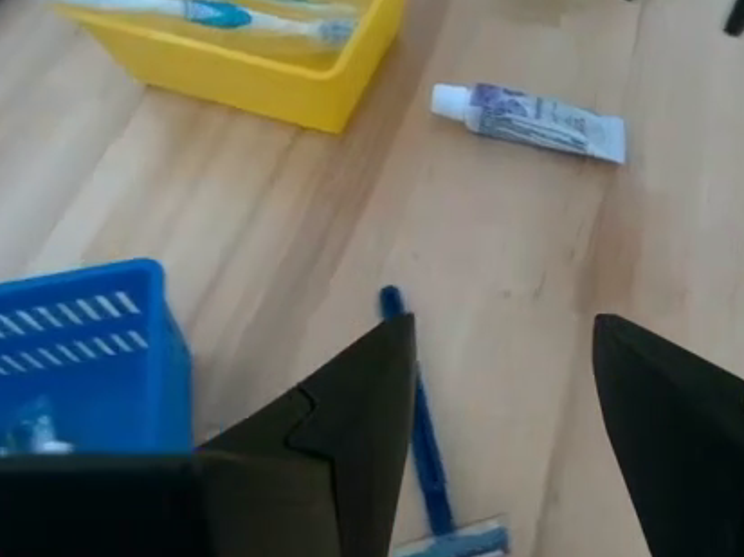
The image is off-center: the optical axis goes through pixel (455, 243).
Roughly where is the white mini tube relative to the camera, in millimetres? Use x forward, y left, z up for the axes and give x, y, z.
(290, -38, 61)
